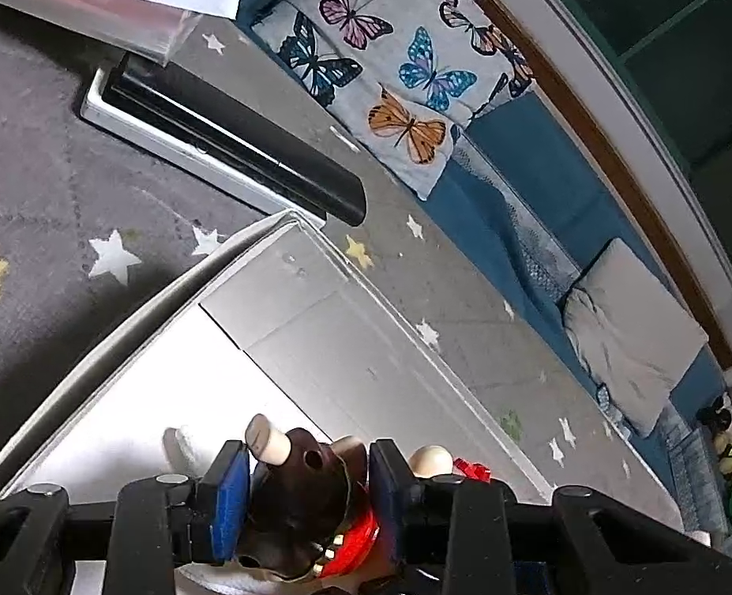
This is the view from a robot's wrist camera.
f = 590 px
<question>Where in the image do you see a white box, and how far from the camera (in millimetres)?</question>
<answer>column 117, row 342, 134 mm</answer>
